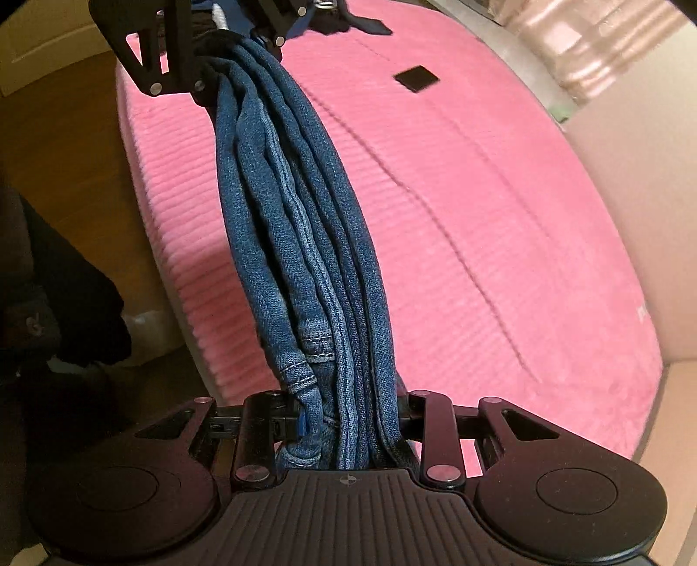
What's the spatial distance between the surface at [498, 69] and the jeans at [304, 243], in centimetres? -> 148.2 centimetres
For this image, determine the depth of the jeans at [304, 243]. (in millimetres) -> 92 millimetres
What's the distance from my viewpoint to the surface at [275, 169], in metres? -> 0.100 metres
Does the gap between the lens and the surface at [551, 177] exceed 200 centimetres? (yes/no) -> No
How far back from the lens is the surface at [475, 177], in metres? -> 0.654 metres
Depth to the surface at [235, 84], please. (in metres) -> 0.116 metres
